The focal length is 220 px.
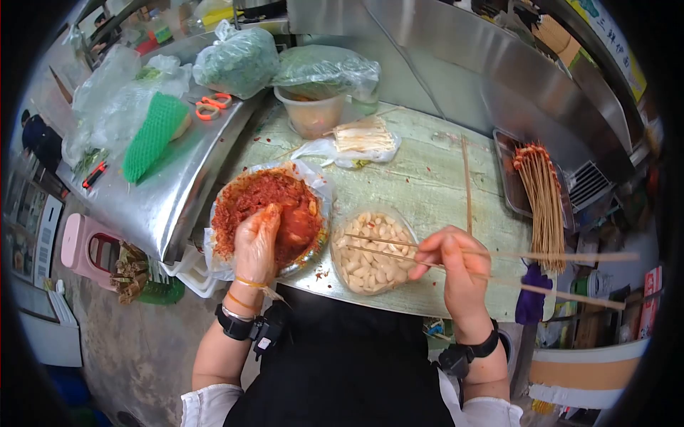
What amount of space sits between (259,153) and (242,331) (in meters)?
0.401

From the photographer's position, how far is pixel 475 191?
0.478 metres

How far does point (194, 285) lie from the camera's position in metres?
0.652

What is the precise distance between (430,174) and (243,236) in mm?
429

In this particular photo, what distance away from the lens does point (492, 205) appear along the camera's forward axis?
1.532 ft

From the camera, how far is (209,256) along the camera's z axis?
0.336 m

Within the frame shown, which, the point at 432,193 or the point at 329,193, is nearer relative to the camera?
the point at 329,193

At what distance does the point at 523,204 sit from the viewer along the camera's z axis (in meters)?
0.505

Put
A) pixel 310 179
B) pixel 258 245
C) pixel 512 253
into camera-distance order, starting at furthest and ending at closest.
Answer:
pixel 512 253
pixel 310 179
pixel 258 245

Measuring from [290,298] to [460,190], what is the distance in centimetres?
59.3

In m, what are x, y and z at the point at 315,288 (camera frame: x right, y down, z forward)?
(-0.042, 0.139, 0.389)

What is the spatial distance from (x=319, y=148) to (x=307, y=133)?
51 mm

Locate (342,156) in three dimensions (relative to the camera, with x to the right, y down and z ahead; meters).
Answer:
(0.009, -0.123, 0.468)

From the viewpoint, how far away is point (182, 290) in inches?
32.28

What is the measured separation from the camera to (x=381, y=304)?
378mm

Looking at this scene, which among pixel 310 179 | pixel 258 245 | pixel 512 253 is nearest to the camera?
pixel 258 245

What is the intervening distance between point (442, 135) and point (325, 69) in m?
0.378

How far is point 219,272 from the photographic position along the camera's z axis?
1.127 ft

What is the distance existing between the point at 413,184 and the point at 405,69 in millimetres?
372

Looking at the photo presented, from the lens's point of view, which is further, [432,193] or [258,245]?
[432,193]

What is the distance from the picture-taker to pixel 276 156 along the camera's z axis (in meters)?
0.497

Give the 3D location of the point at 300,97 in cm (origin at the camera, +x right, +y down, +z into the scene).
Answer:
(-9.1, -28.1, 47.3)
